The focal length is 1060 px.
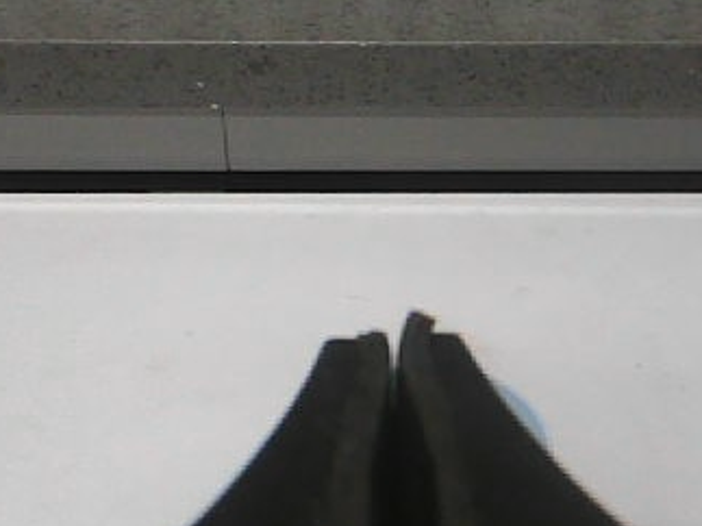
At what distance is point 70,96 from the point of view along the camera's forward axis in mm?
568

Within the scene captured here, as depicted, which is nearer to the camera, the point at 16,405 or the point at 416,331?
the point at 416,331

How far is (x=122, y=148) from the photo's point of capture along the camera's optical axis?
0.599 metres

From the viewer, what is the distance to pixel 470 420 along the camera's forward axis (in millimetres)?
99

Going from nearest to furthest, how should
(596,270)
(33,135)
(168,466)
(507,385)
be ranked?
(168,466) < (507,385) < (596,270) < (33,135)

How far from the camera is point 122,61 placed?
0.553 metres

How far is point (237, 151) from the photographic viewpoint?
1.957 feet

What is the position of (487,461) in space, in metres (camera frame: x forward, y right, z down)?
(0.091, 0.012, 0.017)

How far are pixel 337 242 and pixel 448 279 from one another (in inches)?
2.56

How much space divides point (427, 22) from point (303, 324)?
17.4 centimetres

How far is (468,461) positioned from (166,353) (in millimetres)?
426

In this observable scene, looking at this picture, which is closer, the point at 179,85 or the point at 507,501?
the point at 507,501

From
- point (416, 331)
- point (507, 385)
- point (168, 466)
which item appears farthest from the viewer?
point (507, 385)

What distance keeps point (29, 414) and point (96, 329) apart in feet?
0.184

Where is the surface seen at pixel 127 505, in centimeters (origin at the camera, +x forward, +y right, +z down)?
(43.8, -8.8, 9.5)

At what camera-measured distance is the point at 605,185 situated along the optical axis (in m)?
0.604

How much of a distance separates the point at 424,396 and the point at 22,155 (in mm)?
538

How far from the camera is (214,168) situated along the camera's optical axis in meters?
0.605

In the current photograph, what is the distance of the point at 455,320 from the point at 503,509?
43.7cm

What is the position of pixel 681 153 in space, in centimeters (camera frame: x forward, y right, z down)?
(58.4, 18.4, -6.1)

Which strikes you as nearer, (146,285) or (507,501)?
(507,501)

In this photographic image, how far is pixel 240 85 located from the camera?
0.558 metres

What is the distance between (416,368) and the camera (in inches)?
4.41
